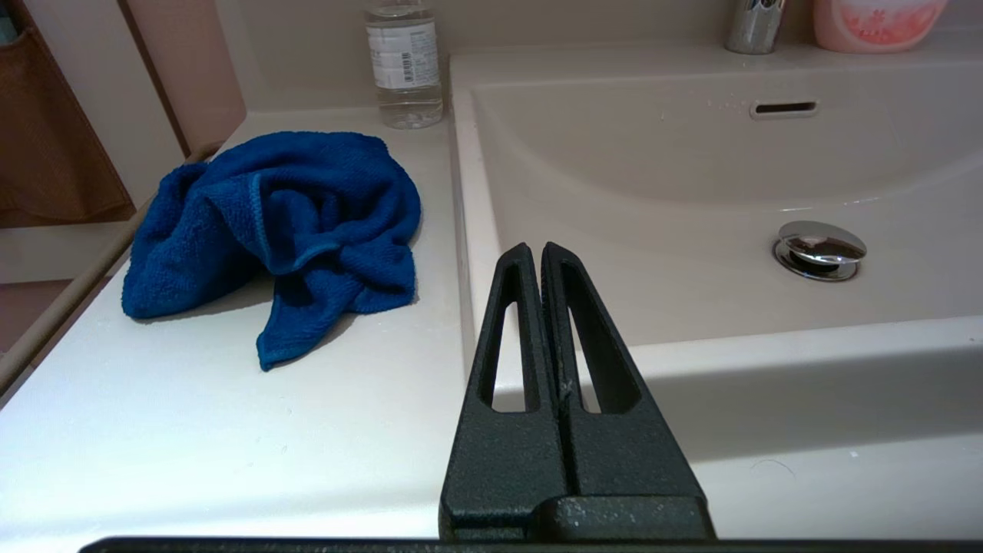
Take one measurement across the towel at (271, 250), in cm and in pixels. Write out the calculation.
True size ~ 17.5 cm
Edge pixels: (122, 307), (418, 194)
Size in the image = sqrt((418 - 122)**2 + (307 - 194)**2) = 317 px
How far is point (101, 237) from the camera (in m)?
0.569
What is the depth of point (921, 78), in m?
0.462
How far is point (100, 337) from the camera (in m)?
0.255
